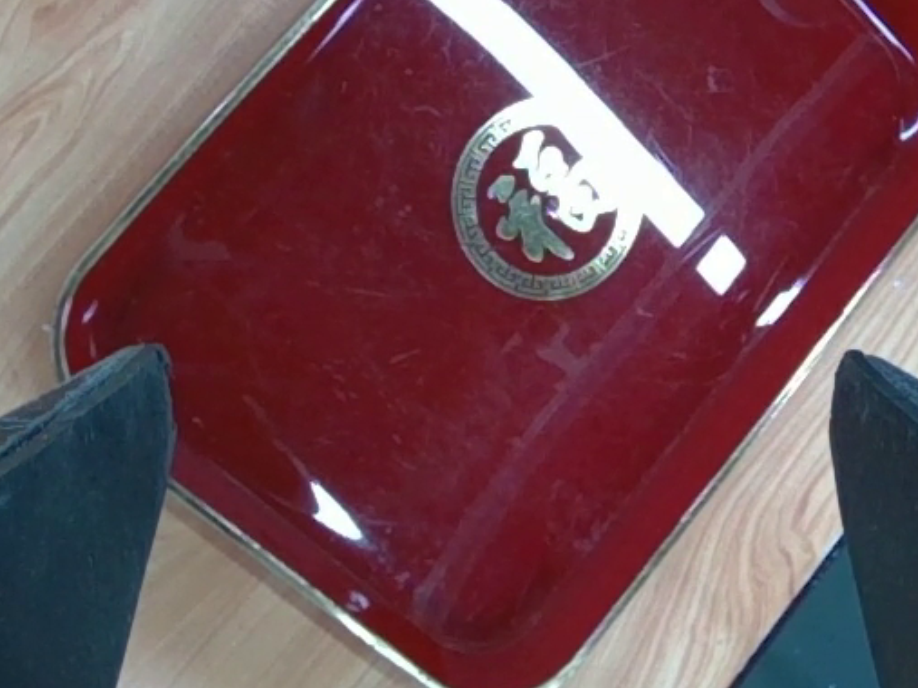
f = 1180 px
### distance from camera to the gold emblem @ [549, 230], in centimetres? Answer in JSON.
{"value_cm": 32.7}

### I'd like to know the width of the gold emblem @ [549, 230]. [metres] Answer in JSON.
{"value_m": 0.054}

